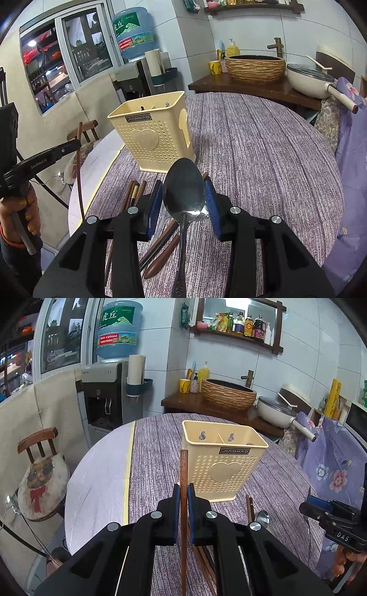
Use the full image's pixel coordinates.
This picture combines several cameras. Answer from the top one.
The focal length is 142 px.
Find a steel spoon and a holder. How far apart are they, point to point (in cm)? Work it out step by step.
Steel spoon: pixel (184, 190), depth ≈ 12.0 cm
Holder: pixel (152, 135), depth ≈ 23.6 cm
Difference in the image plane ≈ 8.0 cm
Depth difference = 23.6 - 12.0 = 11.6 cm
Distance = √(difference in the image plane² + depth difference²) = √(8.0² + 11.6²) = 14.1 cm
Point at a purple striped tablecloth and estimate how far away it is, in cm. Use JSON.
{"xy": [263, 165], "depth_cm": 25.8}
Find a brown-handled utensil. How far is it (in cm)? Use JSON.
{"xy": [161, 259], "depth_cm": 16.2}
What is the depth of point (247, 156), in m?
0.289
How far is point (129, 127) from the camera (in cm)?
24.0
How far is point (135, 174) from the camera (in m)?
0.325
